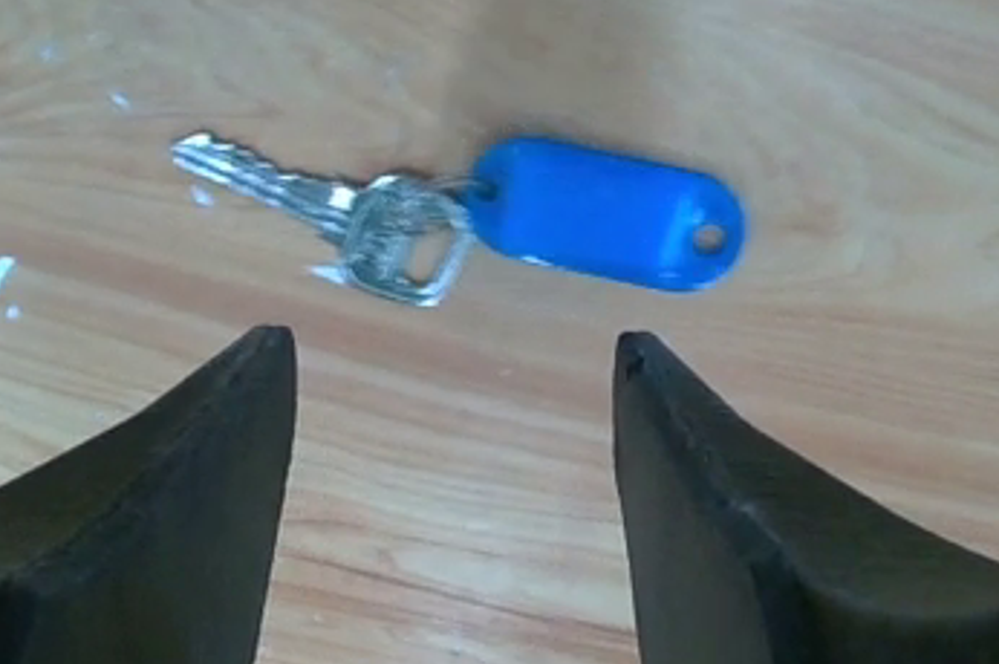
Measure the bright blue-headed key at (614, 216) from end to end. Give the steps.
Actual size ≈ 4.8 cm
Edges: (474, 185), (741, 245)
Size in pixels = sqrt((741 - 474)^2 + (245 - 185)^2) = 274 px
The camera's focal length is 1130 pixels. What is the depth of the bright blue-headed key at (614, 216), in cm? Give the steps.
Depth = focal length * actual size / size in pixels = 1130 * 4.8 / 274 = 19.8 cm
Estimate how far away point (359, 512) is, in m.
0.23
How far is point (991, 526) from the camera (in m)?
0.22
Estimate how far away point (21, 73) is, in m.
0.19
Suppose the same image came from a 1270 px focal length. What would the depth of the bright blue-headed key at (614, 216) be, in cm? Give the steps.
Depth = focal length * actual size / size in pixels = 1270 * 4.8 / 274 = 22.2 cm
